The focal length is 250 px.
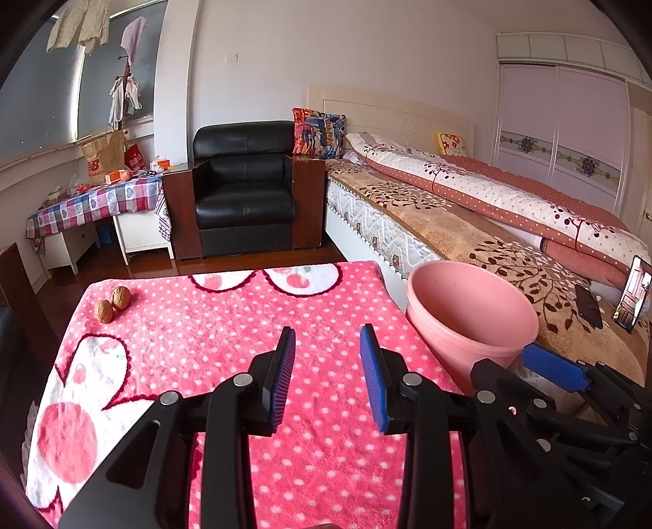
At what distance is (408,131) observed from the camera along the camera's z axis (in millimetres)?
1872

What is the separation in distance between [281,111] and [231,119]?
0.392 metres

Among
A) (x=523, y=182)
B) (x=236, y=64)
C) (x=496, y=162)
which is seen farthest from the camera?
(x=496, y=162)

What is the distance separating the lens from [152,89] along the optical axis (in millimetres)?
1174

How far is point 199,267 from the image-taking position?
1312 mm

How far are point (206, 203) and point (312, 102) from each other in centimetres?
111.0

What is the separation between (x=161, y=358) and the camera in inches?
9.22

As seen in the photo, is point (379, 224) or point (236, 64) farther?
point (236, 64)

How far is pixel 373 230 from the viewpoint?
0.934 m

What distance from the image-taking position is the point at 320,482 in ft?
0.479

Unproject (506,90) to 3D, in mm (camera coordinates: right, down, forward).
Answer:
(2136, -2122, 1810)

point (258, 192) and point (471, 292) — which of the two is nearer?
point (471, 292)

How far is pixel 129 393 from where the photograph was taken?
182 millimetres

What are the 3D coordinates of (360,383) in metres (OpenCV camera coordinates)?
(0.034, 0.119, 0.241)

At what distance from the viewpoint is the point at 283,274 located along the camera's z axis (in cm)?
38.5

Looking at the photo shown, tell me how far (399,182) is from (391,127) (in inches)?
43.68

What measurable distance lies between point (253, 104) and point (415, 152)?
4.170ft

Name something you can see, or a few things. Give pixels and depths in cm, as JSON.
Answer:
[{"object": "pink dotted blanket", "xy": [212, 326], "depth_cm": 29.2}, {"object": "pink bucket", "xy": [469, 322], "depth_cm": 43.2}]
